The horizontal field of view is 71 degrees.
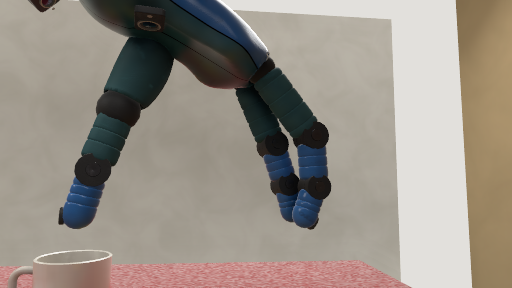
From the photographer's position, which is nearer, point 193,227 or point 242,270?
point 242,270

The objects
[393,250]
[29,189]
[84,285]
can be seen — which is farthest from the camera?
[393,250]

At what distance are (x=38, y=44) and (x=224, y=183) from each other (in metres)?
2.131

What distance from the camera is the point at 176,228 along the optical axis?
3.280 meters

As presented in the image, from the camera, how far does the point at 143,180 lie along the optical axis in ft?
10.804

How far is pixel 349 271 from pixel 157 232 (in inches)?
107.01

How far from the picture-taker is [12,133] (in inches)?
126.43

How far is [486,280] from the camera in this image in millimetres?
1644

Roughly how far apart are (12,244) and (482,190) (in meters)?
3.517

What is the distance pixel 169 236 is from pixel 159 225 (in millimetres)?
134

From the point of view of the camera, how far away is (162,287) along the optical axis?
688 mm

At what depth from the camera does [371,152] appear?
3.565 m

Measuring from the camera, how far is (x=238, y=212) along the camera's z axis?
335.7cm

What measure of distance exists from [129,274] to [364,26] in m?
3.557

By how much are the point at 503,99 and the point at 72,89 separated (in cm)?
327.1

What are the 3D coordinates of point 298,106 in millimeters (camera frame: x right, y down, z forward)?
(24, -21, 203)

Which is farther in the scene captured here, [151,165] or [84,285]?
[151,165]

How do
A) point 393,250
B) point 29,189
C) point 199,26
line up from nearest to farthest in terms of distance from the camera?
point 199,26 → point 29,189 → point 393,250

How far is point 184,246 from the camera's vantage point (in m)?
3.270

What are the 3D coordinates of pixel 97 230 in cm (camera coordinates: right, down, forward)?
(-140.3, 76.5, 320.2)

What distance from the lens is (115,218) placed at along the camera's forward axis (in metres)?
3.230

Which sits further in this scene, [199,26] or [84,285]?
[84,285]

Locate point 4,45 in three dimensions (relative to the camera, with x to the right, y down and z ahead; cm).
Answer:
(-228.3, -89.4, 328.6)
